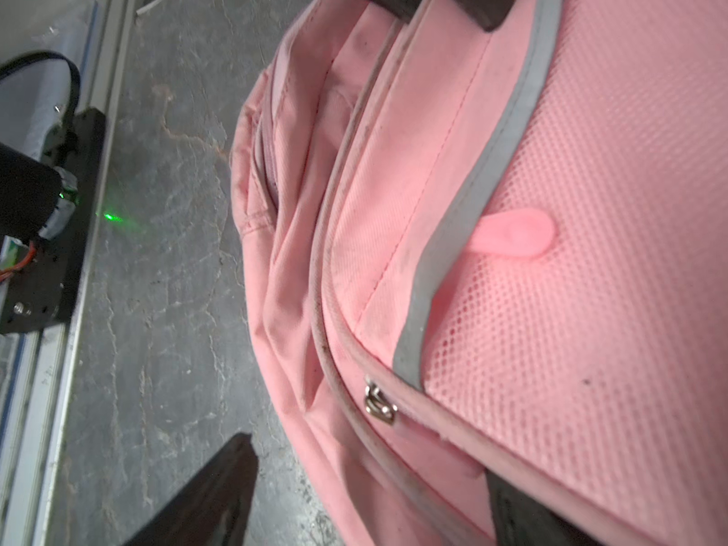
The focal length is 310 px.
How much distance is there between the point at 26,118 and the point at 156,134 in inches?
8.60

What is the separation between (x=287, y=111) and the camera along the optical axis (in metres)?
0.16

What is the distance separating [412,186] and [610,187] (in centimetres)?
5.9

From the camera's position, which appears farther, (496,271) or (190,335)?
(190,335)

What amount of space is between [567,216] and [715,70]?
4.4cm

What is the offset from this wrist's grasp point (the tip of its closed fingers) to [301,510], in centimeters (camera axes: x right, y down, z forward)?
(-3.2, 6.0, 5.9)

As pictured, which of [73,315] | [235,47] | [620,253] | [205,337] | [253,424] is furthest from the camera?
[235,47]

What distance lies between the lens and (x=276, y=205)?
17.1cm

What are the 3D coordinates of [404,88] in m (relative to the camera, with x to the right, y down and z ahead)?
(0.016, -0.068, 0.120)

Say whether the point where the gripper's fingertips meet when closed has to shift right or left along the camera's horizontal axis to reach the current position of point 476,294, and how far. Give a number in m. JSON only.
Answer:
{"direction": "right", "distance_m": 0.027}

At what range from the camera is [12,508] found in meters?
0.21

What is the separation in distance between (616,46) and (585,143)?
0.03 meters

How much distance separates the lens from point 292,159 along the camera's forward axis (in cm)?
16.0

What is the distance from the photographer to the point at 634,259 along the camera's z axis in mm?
63

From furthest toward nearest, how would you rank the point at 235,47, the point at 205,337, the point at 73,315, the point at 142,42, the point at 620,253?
the point at 142,42 > the point at 235,47 > the point at 73,315 > the point at 205,337 > the point at 620,253

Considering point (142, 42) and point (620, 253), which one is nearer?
point (620, 253)

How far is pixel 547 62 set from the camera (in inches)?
3.43

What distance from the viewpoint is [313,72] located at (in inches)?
6.39

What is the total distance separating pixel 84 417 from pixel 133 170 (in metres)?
0.19

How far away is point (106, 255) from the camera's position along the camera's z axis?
0.841 ft

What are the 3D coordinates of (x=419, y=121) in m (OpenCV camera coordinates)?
(0.021, -0.055, 0.117)

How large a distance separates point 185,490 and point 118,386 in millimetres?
192

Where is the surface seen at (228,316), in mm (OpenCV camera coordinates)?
(-87, 26, 200)

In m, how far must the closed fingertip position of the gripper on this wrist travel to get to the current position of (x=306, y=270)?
0.09

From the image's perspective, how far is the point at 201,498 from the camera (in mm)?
69

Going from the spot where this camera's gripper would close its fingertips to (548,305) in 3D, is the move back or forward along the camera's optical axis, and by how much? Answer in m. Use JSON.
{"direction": "back", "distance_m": 0.026}
